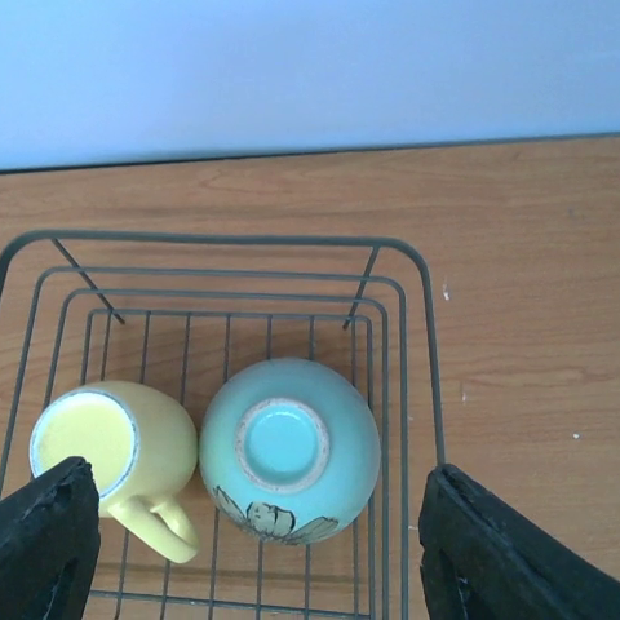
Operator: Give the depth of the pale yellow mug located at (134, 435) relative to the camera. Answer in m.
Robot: 0.256 meters
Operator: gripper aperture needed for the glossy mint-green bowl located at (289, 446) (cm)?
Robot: 11.2 centimeters
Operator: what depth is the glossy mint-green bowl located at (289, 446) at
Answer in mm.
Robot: 285 millimeters
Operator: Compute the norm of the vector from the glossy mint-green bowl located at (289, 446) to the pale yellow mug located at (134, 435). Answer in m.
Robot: 0.086 meters
